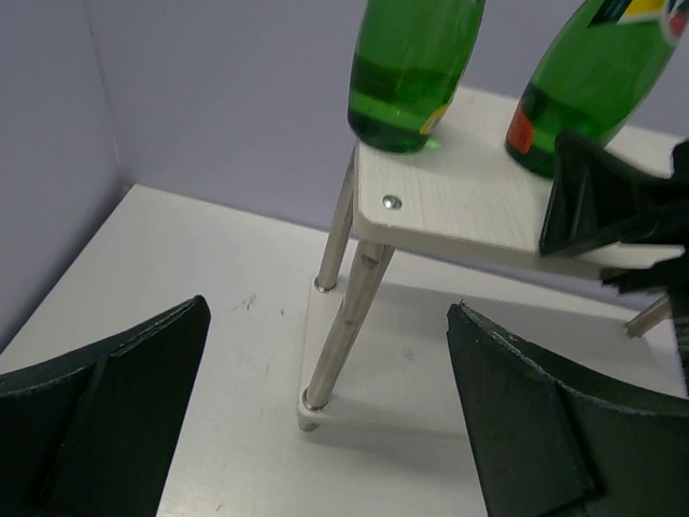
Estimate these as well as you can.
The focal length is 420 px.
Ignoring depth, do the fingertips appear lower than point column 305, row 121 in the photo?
yes
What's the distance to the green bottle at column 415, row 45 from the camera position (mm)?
232
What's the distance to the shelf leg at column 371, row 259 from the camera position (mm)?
269
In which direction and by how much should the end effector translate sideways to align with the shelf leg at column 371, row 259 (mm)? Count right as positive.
+23
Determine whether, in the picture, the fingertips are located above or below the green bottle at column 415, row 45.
below
